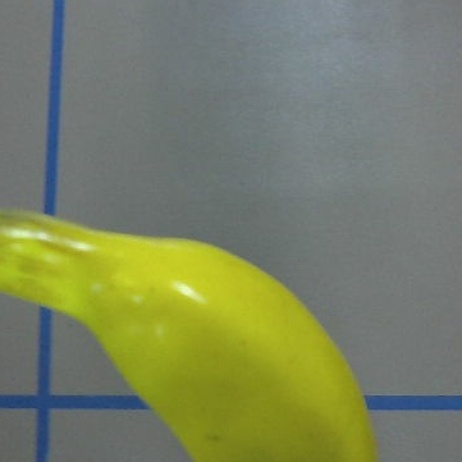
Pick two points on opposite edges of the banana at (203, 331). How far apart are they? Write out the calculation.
Physical span ≈ 3.5 cm
Edge pixels: (143, 399), (259, 270)
Span in pixels = √((259 − 143)² + (399 − 270)²) = 173 px
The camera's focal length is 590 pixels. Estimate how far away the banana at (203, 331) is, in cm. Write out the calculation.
Distance = focal length × physical span ÷ span in pixels = 590 × 3.5 ÷ 173 = 11.9 cm
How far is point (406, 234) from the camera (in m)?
0.44
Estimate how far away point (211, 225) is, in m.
0.47
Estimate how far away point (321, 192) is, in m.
0.46
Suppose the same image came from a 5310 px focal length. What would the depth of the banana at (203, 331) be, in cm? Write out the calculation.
Distance = focal length × physical span ÷ span in pixels = 5310 × 3.5 ÷ 173 = 107.4 cm
